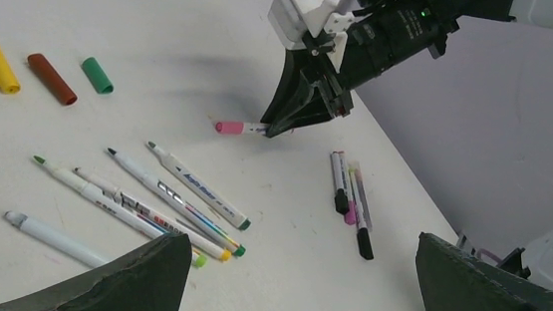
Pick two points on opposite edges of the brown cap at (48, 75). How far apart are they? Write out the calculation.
Real span ~ 4.5 cm
Edges: (31, 55), (71, 104)
Span in pixels = sqrt((71 - 31)**2 + (104 - 55)**2) = 63 px
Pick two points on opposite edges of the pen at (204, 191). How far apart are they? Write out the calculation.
Real span ~ 11.1 cm
Edges: (147, 143), (247, 227)
Span in pixels = sqrt((247 - 147)**2 + (227 - 143)**2) = 131 px
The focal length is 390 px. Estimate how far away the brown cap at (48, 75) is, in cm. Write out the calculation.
Distance from the camera = focal length * real span / span in pixels = 390 * 4.5 / 63 = 27.9 cm
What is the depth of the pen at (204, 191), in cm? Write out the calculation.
Distance from the camera = focal length * real span / span in pixels = 390 * 11.1 / 131 = 33.0 cm
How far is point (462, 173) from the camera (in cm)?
73.4
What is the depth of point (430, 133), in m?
0.74
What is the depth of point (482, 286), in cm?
9.3
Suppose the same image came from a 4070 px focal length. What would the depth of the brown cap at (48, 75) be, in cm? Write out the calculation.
Distance from the camera = focal length * real span / span in pixels = 4070 * 4.5 / 63 = 290.7 cm
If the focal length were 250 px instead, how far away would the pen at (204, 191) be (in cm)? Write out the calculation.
Distance from the camera = focal length * real span / span in pixels = 250 * 11.1 / 131 = 21.2 cm
